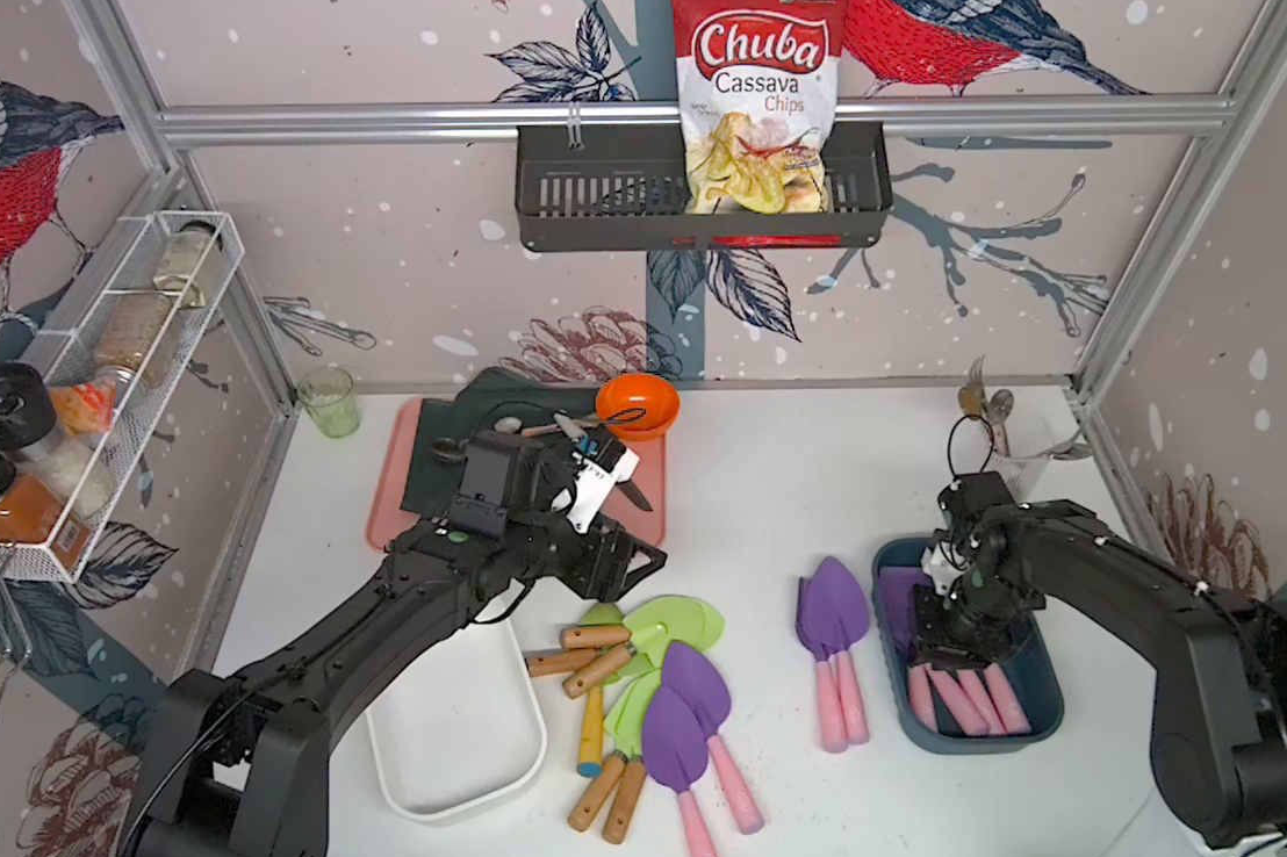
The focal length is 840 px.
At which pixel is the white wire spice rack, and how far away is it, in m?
(44, 512), 0.642 m
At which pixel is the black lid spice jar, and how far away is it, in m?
(8, 404), 0.629 m
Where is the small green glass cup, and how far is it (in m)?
(329, 391), 1.180 m
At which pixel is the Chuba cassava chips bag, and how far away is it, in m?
(755, 59), 0.833 m
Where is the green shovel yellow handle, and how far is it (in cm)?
(588, 761), 84.9 cm
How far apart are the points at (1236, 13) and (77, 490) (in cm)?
119.9
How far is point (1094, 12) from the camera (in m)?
0.896
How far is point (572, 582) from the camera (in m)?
0.783
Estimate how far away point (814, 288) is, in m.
1.184
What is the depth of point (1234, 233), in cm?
101.0
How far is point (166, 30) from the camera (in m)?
0.898
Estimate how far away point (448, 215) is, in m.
1.075
